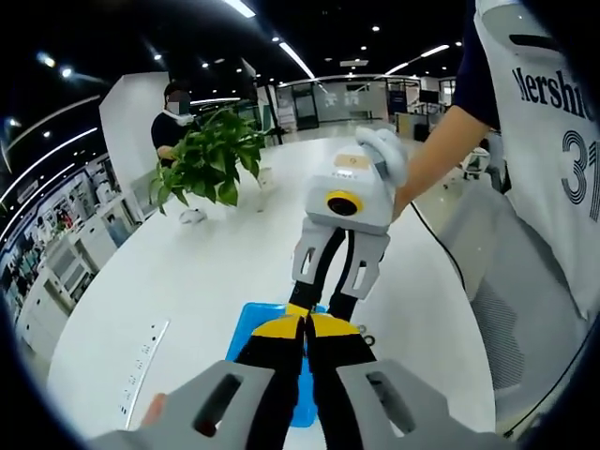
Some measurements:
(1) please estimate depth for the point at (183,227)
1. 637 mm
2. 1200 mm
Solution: 1. 637 mm
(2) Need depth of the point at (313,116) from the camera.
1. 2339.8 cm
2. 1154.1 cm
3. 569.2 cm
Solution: 3. 569.2 cm
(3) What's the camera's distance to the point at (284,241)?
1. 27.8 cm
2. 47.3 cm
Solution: 2. 47.3 cm
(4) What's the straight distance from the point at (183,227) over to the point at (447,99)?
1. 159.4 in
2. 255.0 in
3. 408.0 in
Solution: 2. 255.0 in
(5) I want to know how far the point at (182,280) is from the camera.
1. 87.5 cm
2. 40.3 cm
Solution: 2. 40.3 cm
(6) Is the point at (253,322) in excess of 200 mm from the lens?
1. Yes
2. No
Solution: 1. Yes
